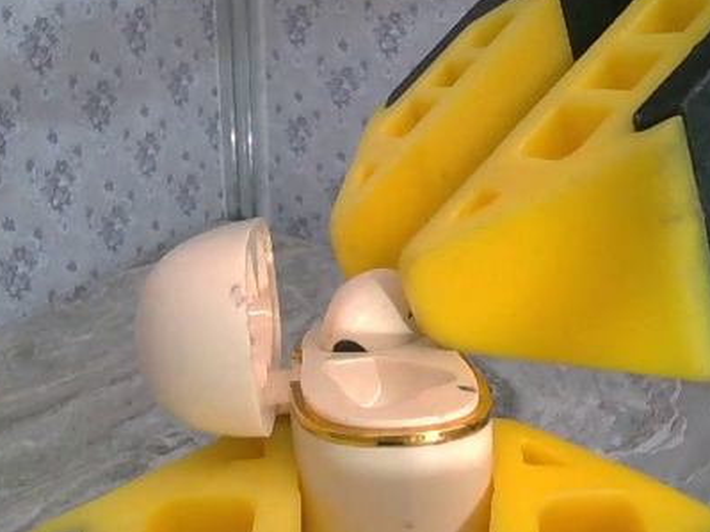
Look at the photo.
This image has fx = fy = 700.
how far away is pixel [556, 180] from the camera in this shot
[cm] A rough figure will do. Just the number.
8
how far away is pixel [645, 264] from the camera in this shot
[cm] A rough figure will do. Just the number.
8
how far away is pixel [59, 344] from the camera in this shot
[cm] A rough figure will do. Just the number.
58
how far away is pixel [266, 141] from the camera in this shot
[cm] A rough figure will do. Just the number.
86
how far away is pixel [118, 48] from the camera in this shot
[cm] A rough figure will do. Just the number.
67
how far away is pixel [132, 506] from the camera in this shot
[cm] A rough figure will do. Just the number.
7
